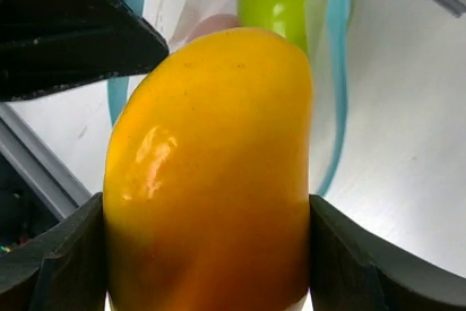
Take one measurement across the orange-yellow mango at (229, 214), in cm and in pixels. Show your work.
True size ≈ 5.6 cm
Endpoints: (104, 212), (308, 216)
Size in pixels = √((308 - 104)² + (216 - 212)²) = 204 px
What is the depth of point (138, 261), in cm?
11.4
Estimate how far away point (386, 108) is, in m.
0.309
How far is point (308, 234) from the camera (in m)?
0.126
